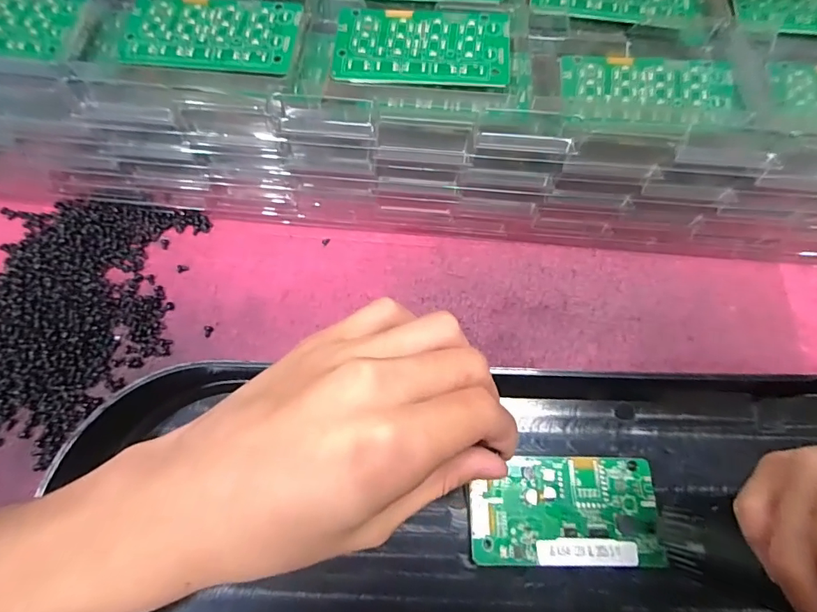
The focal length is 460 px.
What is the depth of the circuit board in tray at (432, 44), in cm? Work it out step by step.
Edge pixels: (334, 45), (510, 51)
True size: about 9.6 cm
Apparent size = sqrt((510 - 334)^2 + (51 - 45)^2) = 176 px
Distance = focal length * true size / apparent size = 460 * 9.6 / 176 = 25.1 cm
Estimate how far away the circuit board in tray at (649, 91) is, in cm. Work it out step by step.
Edge pixels: (560, 85), (737, 90)
True size: about 9.9 cm
Apparent size = sqrt((737 - 560)^2 + (90 - 85)^2) = 177 px
Distance = focal length * true size / apparent size = 460 * 9.9 / 177 = 25.7 cm
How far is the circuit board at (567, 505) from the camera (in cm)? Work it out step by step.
Edge pixels: (468, 511), (658, 511)
True size: about 9.6 cm
Apparent size = 658 - 468 = 190 px
Distance = focal length * true size / apparent size = 460 * 9.6 / 190 = 23.2 cm
